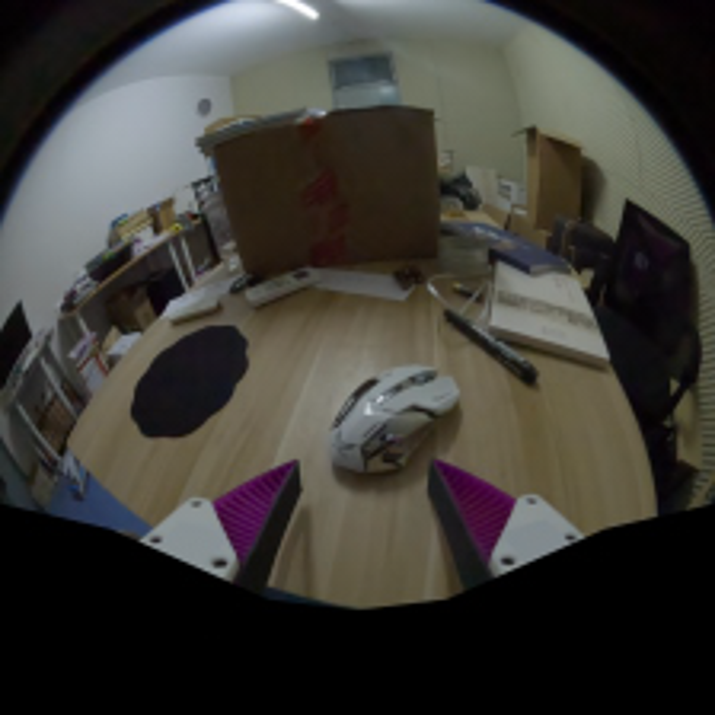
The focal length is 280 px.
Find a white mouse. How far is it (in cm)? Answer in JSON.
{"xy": [378, 429], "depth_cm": 19.5}
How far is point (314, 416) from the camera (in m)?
0.258
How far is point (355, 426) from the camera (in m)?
0.199
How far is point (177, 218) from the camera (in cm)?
197.1
